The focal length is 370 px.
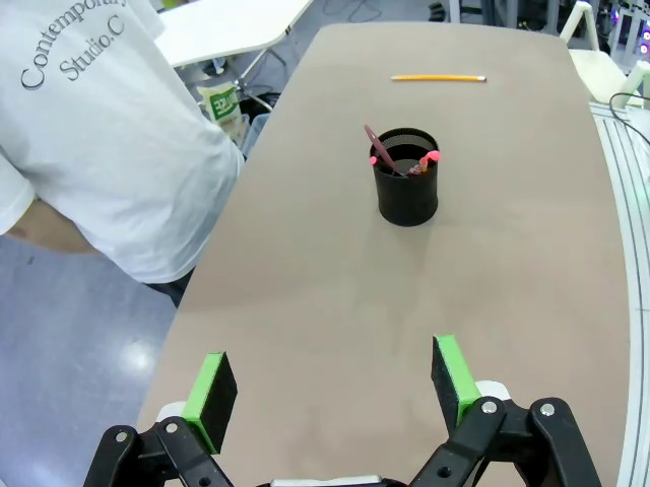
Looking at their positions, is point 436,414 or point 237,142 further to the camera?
point 237,142

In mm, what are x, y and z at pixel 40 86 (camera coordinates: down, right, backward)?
(-215, -375, -339)

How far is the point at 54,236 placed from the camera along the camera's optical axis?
51.0 cm

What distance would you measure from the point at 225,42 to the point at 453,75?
66.0 centimetres

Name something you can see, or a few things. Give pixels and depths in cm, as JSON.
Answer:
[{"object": "bench", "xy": [508, 152], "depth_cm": 50.4}, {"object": "holder", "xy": [406, 189], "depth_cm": 41.5}]

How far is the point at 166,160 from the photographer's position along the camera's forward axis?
0.559m

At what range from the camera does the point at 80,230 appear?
1.800 ft

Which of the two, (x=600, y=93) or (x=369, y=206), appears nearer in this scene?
(x=369, y=206)

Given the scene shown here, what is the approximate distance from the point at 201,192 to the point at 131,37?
0.307m

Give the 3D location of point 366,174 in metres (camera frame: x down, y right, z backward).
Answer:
(-0.116, 0.057, -0.541)

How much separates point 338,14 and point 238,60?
37.66 inches

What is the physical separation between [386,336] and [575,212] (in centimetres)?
31.6

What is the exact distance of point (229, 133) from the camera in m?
1.816

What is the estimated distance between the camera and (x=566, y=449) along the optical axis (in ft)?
0.230

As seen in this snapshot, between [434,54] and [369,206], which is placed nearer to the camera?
[369,206]

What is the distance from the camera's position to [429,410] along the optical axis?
0.363 meters

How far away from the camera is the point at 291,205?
0.542 m

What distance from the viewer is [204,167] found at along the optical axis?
25.15 inches
